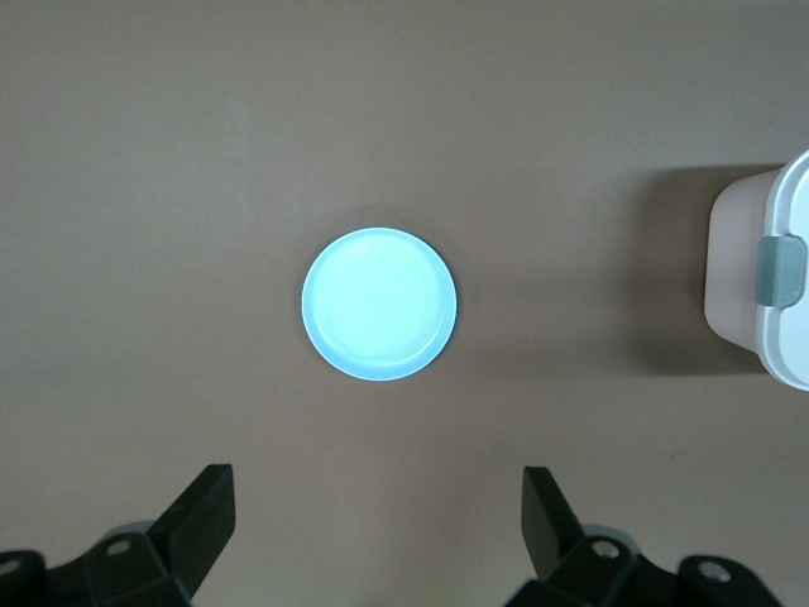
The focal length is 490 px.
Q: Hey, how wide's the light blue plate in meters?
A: 0.185
